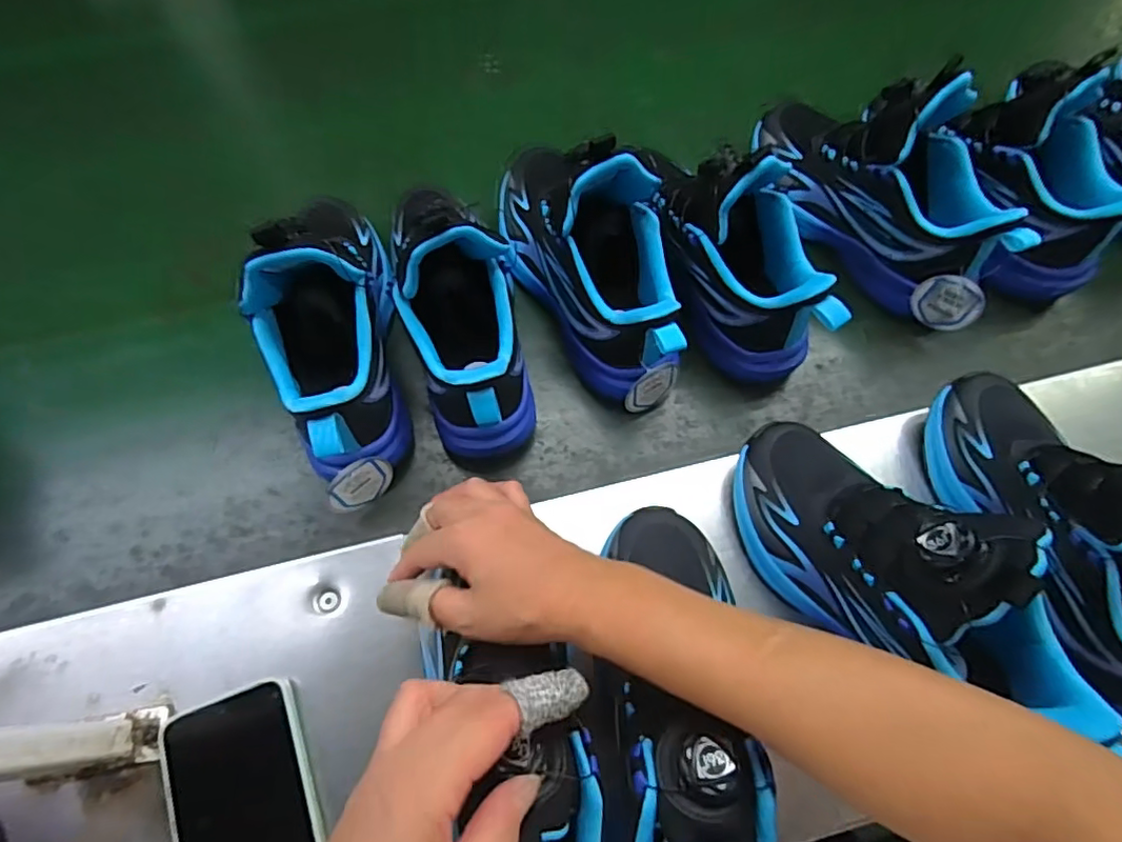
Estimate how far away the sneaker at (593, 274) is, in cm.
46.2
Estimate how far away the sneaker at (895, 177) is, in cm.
49.2
